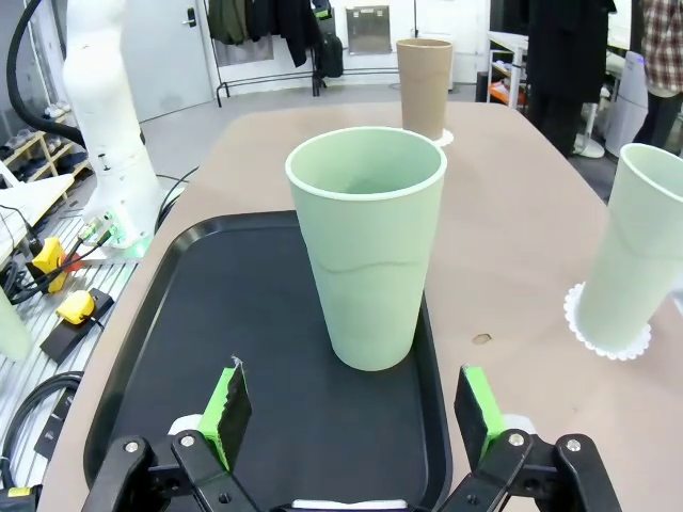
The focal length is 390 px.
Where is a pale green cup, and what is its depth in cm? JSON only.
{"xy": [368, 240], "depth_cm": 18.7}
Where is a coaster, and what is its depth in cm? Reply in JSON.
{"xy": [637, 344], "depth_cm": 27.3}
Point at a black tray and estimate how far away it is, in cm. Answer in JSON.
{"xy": [247, 321], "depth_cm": 33.1}
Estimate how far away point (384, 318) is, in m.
0.238
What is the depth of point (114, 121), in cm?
53.0
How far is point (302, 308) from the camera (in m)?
0.338
